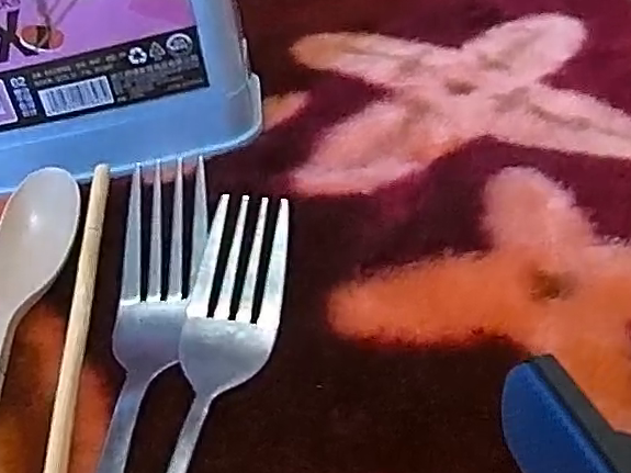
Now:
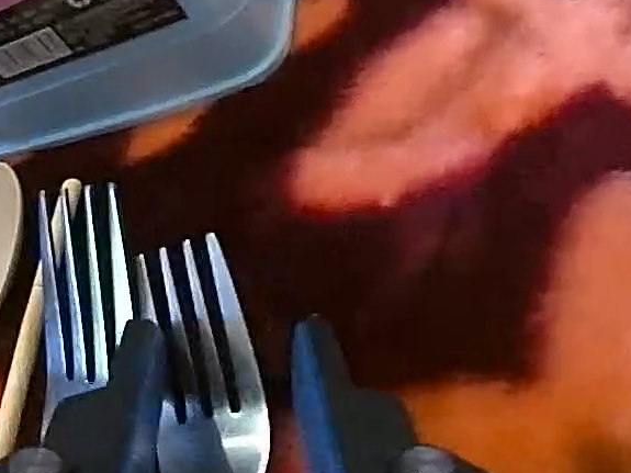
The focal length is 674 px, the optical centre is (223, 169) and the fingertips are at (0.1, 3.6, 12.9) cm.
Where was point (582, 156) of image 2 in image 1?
[486, 164]
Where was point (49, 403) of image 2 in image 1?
[121, 321]
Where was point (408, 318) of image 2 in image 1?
[402, 237]
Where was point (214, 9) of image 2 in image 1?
[227, 84]
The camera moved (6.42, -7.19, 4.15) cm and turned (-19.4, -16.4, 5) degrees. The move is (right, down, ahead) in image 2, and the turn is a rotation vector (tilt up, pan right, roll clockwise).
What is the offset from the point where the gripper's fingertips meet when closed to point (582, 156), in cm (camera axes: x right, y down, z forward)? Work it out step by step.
Same point in image 1: (486, 164)
Lens distortion: significant, but it mostly cancels in the depth
Without the rotation = (486, 164) rotated by (19.4, 16.4, -5) degrees = (766, -140)
Disparity in y = -140 − 156 = -296 px
Pixels from centre = -140 − 169 = -309 px
Depth = (focal length × move down − pixels from centre × move ahead) ÷ disparity = (674 × (-7.19) − (-309) × 4.15) ÷ (-296) = (-4846.06 − (-1282.35)) ÷ (-296) = -3563.71 ÷ (-296) = 12.0 cm
Right of the camera ≈ 7.1 cm
Down from the camera ≈ -0.3 cm
From the fingertips = (right, down, depth) − fingertips = (7.1, -0.3, 12.0) − (0.1, 3.6, 12.9) = (7.0, -3.9, -0.9) cm
Between the fingers? no
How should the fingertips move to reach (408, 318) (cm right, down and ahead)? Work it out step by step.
Same point in image 1: (402, 237)
Lens distortion: small
Without the rotation = (402, 237) rotated by (19.4, 16.4, -5) degrees = (639, -31)
Disparity in y = -31 − 318 = -349 px
Pixels from centre = -31 − 169 = -200 px
Depth = (focal length × move down − pixels from centre × move ahead) ÷ disparity = (674 × (-7.19) − (-200) × 4.15) ÷ (-349) = (-4846.06 − (-830)) ÷ (-349) = -4016.06 ÷ (-349) = 11.5 cm
Right of the camera ≈ 3.3 cm
Down from the camera ≈ 2.7 cm
From the fingertips = (right, down, depth) − fingertips = (3.3, 2.7, 11.5) − (0.1, 3.6, 12.9) = (3.2, -0.9, -1.4) cm
Between the fingers? maybe
